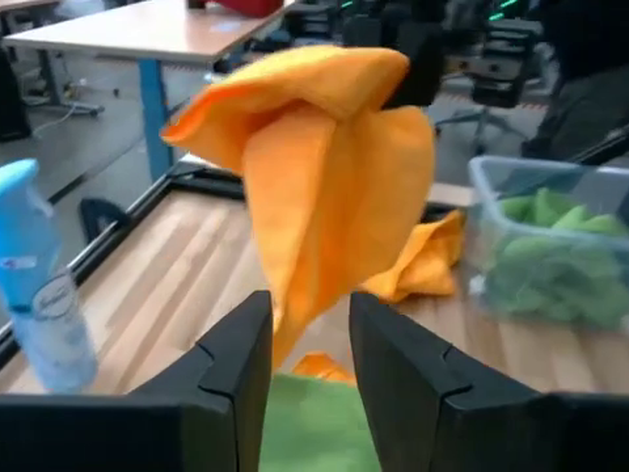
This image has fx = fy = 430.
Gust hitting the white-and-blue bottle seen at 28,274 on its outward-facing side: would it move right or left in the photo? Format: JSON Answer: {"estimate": "right"}
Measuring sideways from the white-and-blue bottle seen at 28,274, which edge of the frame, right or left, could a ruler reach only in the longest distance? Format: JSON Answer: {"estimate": "right"}
